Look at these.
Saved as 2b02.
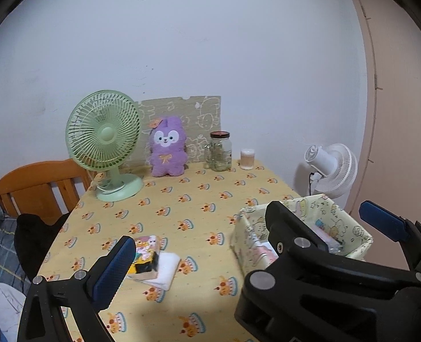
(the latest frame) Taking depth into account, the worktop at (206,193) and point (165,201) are 12.1 cm apart.
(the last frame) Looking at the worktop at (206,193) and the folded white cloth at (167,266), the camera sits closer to the folded white cloth.
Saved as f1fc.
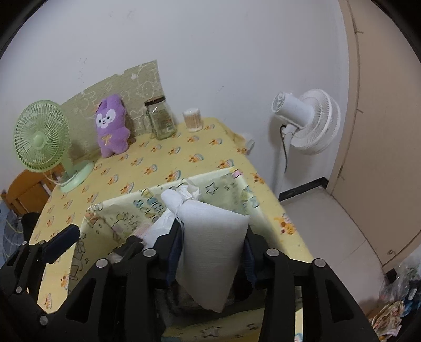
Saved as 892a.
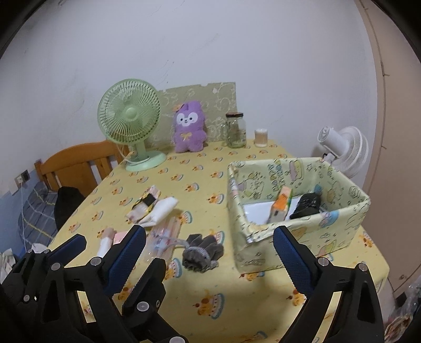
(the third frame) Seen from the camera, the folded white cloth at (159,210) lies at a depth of 26.1 cm.
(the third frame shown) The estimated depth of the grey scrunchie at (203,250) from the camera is 19.7 cm.
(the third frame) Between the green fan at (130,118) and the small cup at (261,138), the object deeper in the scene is the small cup.
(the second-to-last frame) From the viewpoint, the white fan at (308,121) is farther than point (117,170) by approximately 8.0 cm.
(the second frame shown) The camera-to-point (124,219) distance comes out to 18.1 cm.
